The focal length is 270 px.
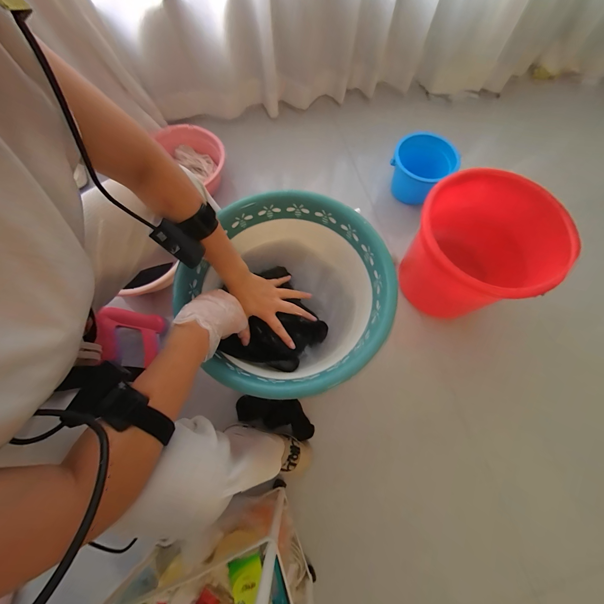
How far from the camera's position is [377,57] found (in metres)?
1.02

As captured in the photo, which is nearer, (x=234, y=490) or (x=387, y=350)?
(x=234, y=490)

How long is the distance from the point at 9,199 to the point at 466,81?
1.55 meters

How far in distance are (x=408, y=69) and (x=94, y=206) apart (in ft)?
4.00

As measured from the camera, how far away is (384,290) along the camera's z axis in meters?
0.47

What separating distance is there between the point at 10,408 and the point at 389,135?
137.4 centimetres

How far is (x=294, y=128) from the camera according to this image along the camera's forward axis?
1114mm

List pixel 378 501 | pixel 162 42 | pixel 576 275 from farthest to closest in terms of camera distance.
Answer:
pixel 576 275 → pixel 162 42 → pixel 378 501

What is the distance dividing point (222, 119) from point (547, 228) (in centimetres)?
117.6

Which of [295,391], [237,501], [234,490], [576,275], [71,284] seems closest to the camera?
[71,284]

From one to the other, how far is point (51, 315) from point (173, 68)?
43.20 inches

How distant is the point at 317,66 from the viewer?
3.464ft

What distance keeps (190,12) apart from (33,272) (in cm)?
104.9

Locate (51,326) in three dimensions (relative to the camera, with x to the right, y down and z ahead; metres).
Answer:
(-0.206, 0.020, 0.223)

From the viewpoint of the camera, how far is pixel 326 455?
863 mm

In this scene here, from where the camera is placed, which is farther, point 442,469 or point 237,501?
point 442,469

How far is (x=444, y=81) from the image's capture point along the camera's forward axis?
111.8 cm

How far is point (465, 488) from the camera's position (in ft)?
2.62

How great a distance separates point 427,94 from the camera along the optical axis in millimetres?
1180

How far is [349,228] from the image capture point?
520 millimetres

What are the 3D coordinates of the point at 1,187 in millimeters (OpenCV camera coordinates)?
(-201, -77, 181)

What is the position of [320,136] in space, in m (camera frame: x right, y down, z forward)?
(0.080, -0.713, 1.166)

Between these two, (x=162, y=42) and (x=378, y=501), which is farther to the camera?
(x=162, y=42)
